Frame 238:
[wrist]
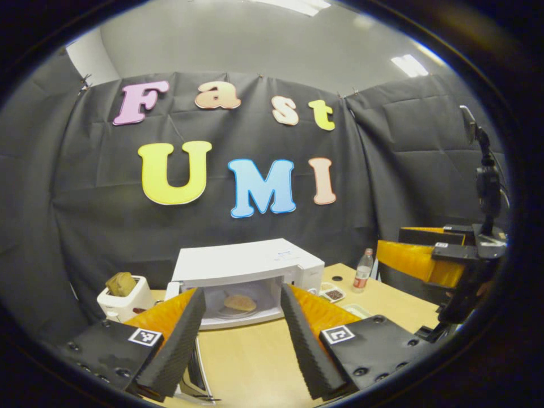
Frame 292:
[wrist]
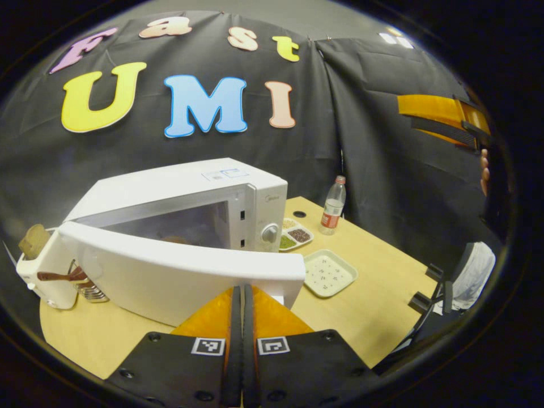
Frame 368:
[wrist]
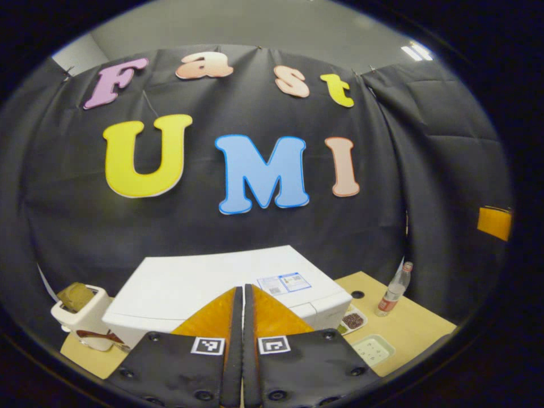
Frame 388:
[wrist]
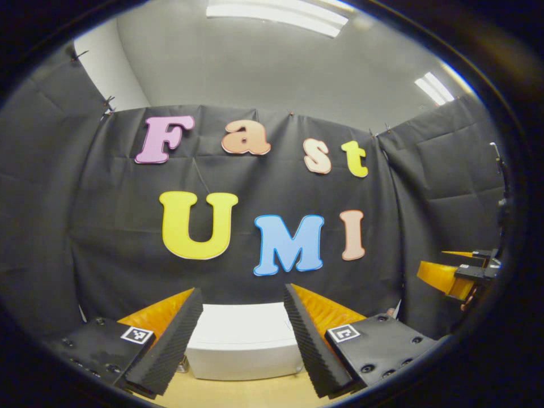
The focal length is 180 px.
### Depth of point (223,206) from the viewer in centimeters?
It's about 78.1 cm away.

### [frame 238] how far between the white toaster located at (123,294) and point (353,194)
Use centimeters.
My estimate is 134.2 cm.

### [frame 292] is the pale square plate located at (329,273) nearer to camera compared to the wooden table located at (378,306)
no

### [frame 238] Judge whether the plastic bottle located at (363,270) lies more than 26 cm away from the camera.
yes

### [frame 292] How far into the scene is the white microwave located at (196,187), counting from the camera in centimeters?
About 28.6 cm.

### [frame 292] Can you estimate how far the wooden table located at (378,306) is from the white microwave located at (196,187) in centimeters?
52.1 cm

